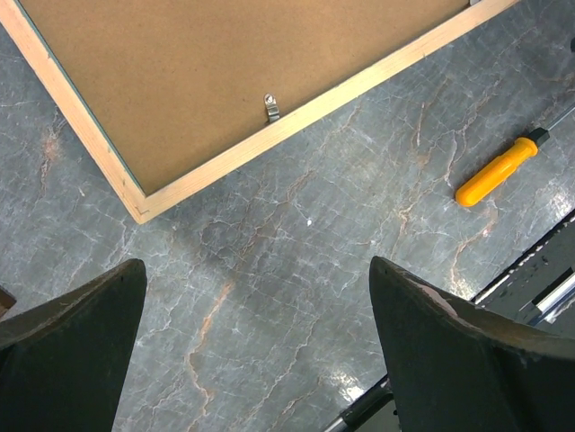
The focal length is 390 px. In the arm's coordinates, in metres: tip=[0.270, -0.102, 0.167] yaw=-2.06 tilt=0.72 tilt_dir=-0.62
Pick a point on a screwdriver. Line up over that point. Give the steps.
Screwdriver: pixel (499, 170)
Going straight down, the gripper lands at: (233, 207)
Gap right in the picture: about 0.217 m
Gap up in the picture: about 0.027 m
Picture right, in the arm's axes = (cos(yaw), sin(yaw)) = (cos(-2.06), sin(-2.06)) = (-0.470, -0.883)
Picture up, in the arm's axes = (-sin(yaw), cos(yaw)) = (0.883, -0.470)
Move = gap right * picture right + gap up * picture up = 0.217 * (-0.470, -0.883) + 0.027 * (0.883, -0.470) = (-0.078, -0.204) m
Target = tip + move = (0.270, -0.102) + (-0.078, -0.204) = (0.192, -0.306) m
Length of the move = sqrt((-0.078)^2 + (-0.204)^2) = 0.218 m
Lined up already (within 0.02 m)? 0.218 >= 0.02, so no
